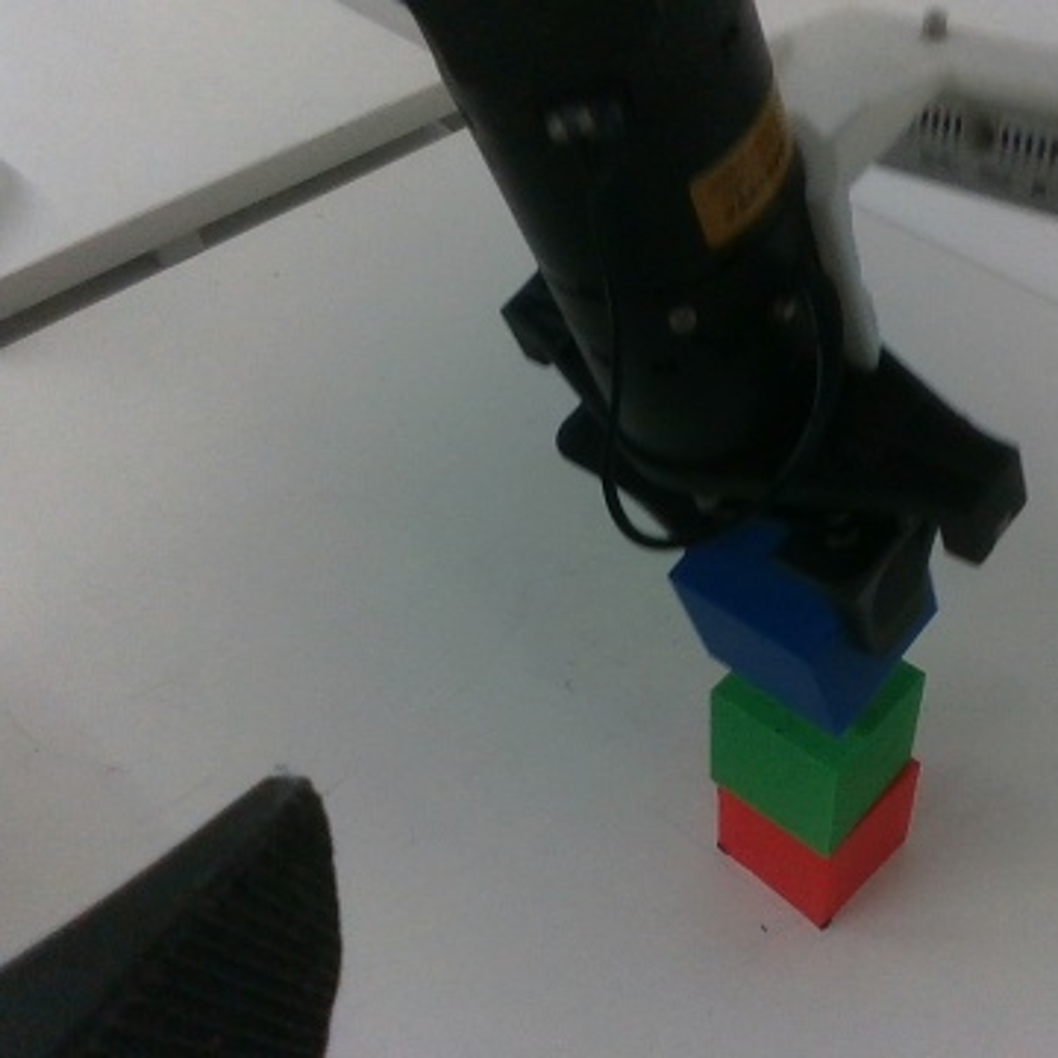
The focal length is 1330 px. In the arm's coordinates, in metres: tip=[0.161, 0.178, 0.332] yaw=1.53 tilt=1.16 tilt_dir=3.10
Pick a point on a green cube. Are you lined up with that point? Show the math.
Green cube: at (806, 777)
Going straight down, the gripper lands: below the image
Error right in the image ≈ 0.036 m
Error up in the image ≈ 0.180 m
Image right, in the arm's axes = (cos(yaw), sin(yaw)) = (cos(1.53), sin(1.53)) = (0.041, 0.999)
Image up, in the arm's axes = (-sin(yaw), cos(yaw)) = (-0.999, 0.041)
Move = error right · image right + error up · image up = 0.036 · (0.041, 0.999) + 0.180 · (-0.999, 0.041) = (-0.178, 0.043) m
Goal = tip + move = (0.161, 0.178) + (-0.178, 0.043) = (-0.017, 0.221) m
Length of the move = √((-0.178)² + 0.043²) = 0.183 m
Lined up (within 0.02 m)? 0.183 ≥ 0.02, so no
